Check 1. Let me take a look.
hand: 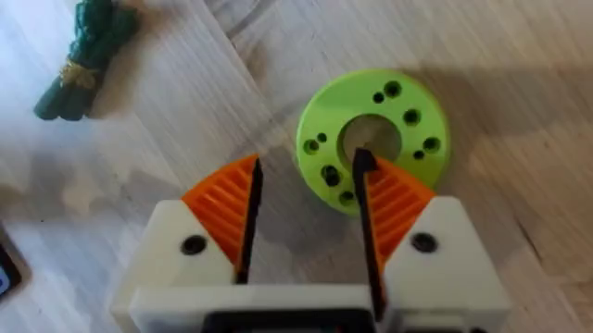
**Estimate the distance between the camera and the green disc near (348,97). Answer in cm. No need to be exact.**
21

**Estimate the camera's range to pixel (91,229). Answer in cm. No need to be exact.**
28

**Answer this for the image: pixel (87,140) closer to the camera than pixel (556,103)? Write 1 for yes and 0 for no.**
0

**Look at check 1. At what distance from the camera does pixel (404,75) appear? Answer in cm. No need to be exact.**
20

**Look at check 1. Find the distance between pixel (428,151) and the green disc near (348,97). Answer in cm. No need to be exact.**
6

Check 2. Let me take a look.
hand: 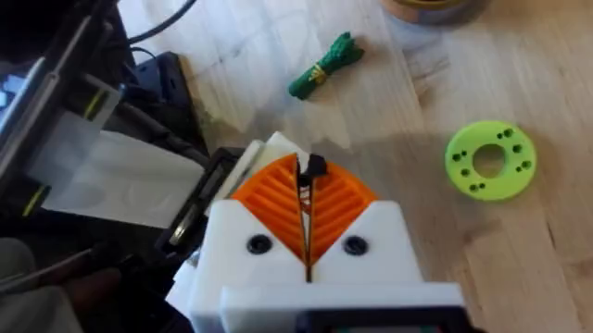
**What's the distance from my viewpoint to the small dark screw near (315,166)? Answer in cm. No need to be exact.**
18

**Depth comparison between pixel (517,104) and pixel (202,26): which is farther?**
pixel (202,26)

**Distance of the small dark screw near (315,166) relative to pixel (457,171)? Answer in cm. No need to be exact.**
26

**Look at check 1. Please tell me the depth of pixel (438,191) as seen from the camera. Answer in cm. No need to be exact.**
22

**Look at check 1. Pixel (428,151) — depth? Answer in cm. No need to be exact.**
20

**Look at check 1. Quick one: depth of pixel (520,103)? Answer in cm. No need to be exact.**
20

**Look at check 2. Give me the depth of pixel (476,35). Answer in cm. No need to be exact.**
40

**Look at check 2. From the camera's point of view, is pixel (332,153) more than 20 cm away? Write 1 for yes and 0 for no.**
1

